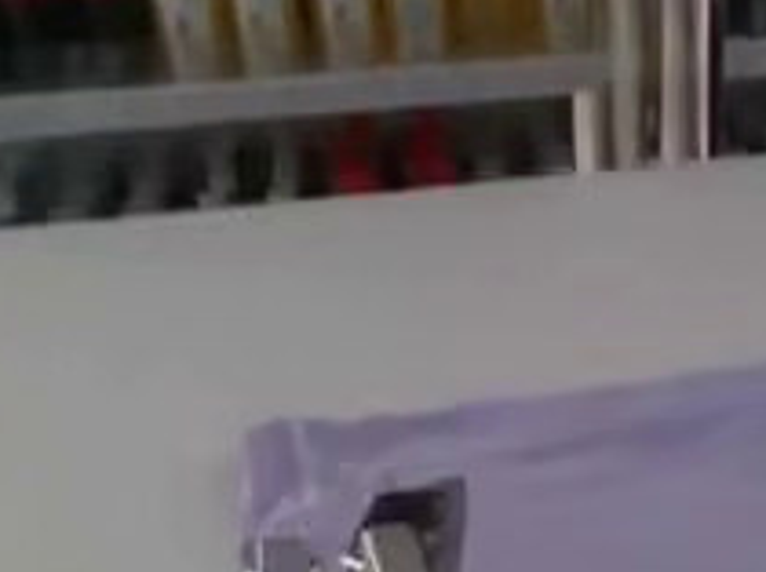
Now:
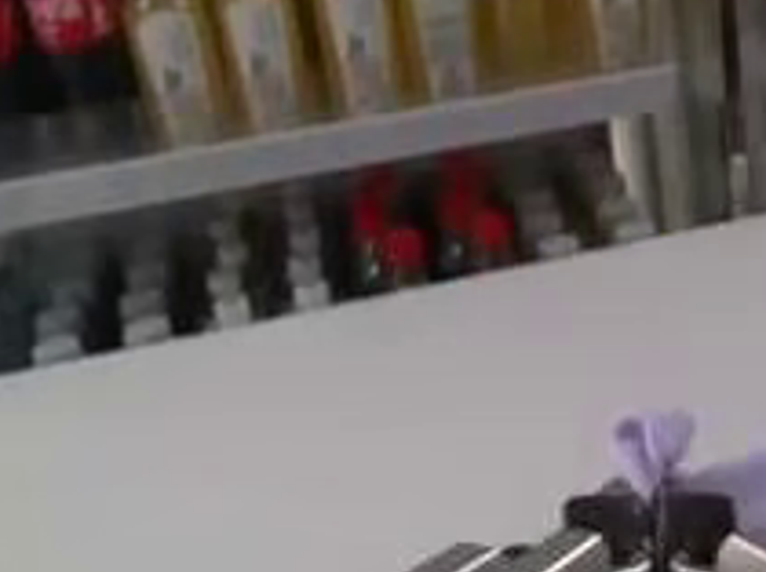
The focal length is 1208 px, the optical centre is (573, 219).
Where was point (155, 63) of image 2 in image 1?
[169, 9]
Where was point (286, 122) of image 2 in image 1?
[276, 69]
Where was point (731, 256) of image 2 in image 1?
[560, 197]
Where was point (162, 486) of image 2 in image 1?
[116, 303]
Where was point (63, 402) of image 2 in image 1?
[56, 247]
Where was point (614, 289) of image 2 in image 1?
[467, 211]
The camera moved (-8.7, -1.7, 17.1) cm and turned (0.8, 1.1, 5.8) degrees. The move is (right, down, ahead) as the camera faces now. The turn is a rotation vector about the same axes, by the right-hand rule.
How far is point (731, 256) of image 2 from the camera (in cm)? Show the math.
Match in image 1: (560, 197)
Lens distortion: small
Without the rotation = (560, 197) rotated by (-0.8, -1.1, -5.8) degrees = (536, 216)
Parallax in x = 536 - 731 = -195 px
Pixels from centre = 536 - 573 = -37 px
Depth = (focal length · move right - pixels from centre · move ahead) / parallax = (1208 · (-8.7) - (-37) · 17.1) / (-195) = (-10509.6 - (-632.7)) / (-195) = -9876.9 / (-195) = 50.7 cm
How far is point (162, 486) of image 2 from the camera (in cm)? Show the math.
Match in image 1: (116, 303)
Lens distortion: small
Without the rotation = (116, 303) rotated by (-0.8, -1.1, -5.8) degrees = (101, 368)
Parallax in y = 368 - 486 = -118 px
Pixels from centre = 368 - 219 = 149 px
Depth = (focal length · move down - pixels from centre · move ahead) / parallax = (1208 · (-1.7) - 149 · 17.1) / (-118) = (-2053.6 - 2547.9) / (-118) = -4601.5 / (-118) = 39.0 cm
